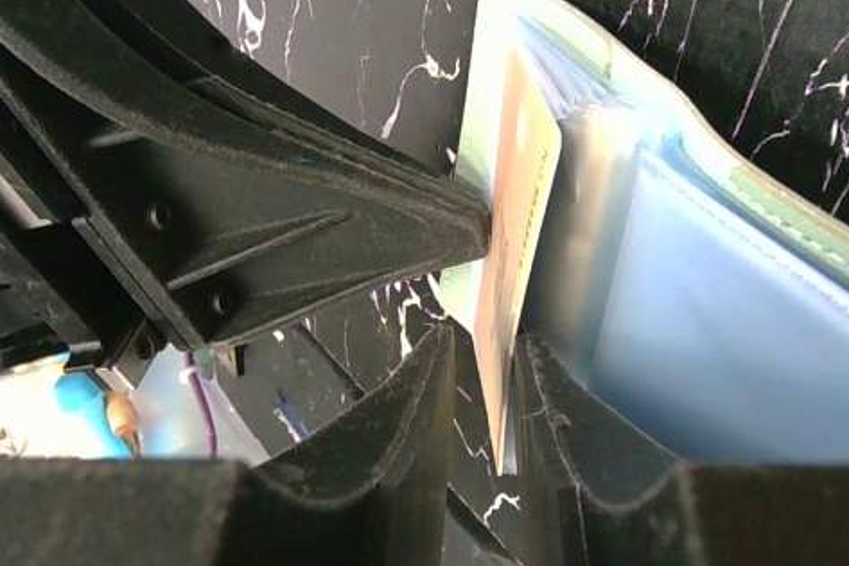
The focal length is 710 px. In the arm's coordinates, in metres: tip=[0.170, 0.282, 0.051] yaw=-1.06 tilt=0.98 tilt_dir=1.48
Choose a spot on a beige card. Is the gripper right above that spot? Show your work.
Beige card: at (526, 151)
Going straight down, the gripper lands at: (605, 298)
Error right in the image ≈ 0.001 m
Error up in the image ≈ 0.041 m
Image right, in the arm's axes = (cos(yaw), sin(yaw)) = (cos(-1.06), sin(-1.06)) = (0.489, -0.872)
Image up, in the arm's axes = (-sin(yaw), cos(yaw)) = (0.872, 0.489)
Move = error right × image right + error up × image up = 0.001 × (0.489, -0.872) + 0.041 × (0.872, 0.489) = (0.036, 0.019) m
Target = tip + move = (0.170, 0.282) + (0.036, 0.019) = (0.206, 0.301) m
Distance to move = √(0.036² + 0.019²) = 0.041 m
Lined up (within 0.02 m)? 0.041 ≥ 0.02, so no
